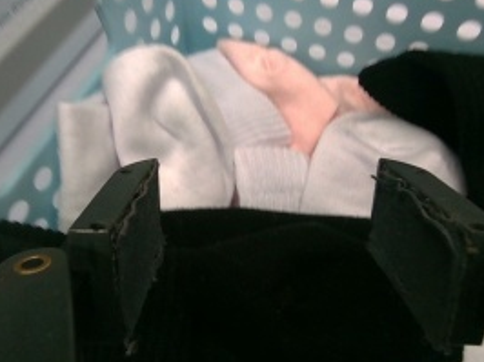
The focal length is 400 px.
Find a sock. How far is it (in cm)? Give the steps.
Location: (170, 128)
Edge pixels: (116, 139), (223, 118)
Apparent size = sqrt((223 - 116)^2 + (139 - 118)^2) = 109 px
Physical size ≈ 4.2 cm
Depth = focal length * physical size / apparent size = 400 * 4.2 / 109 = 15.4 cm
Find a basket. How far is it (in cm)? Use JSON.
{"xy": [346, 2], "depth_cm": 17.5}
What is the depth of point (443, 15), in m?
0.163
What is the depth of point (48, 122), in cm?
14.3
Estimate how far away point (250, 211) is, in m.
0.133
